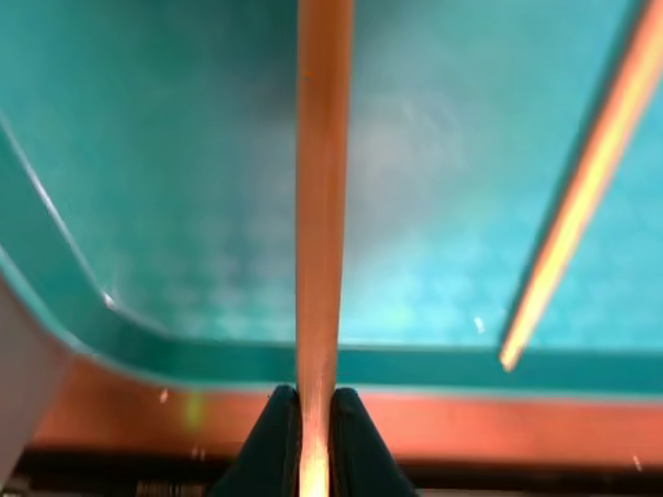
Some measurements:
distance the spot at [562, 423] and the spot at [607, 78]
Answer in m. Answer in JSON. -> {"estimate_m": 0.200}
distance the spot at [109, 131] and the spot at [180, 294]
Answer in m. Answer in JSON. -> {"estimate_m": 0.069}
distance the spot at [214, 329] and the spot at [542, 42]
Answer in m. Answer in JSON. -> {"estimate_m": 0.146}
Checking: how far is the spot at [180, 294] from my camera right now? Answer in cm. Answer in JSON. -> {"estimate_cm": 16.5}
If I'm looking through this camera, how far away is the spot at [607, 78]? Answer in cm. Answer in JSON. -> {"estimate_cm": 10.1}
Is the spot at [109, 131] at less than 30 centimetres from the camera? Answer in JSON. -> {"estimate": true}
